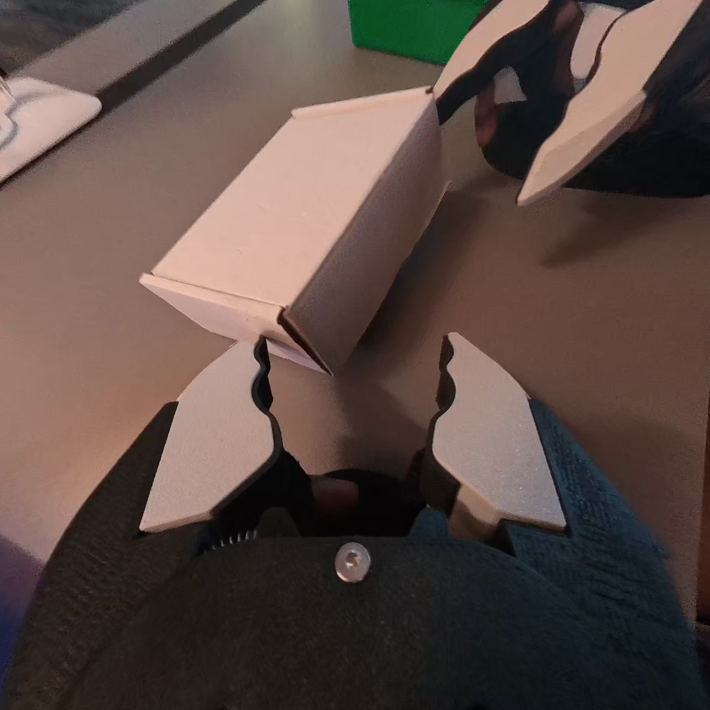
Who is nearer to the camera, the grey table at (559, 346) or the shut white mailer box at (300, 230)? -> shut white mailer box
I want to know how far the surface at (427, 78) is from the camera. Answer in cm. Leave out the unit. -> 32.2
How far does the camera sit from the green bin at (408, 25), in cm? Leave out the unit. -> 31.4
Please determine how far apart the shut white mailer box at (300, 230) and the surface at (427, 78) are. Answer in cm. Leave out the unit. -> 31.9
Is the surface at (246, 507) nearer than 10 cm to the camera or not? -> yes
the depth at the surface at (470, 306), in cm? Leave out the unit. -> 19.9
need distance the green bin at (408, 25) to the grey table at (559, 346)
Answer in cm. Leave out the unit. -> 37.0
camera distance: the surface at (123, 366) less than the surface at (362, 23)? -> yes
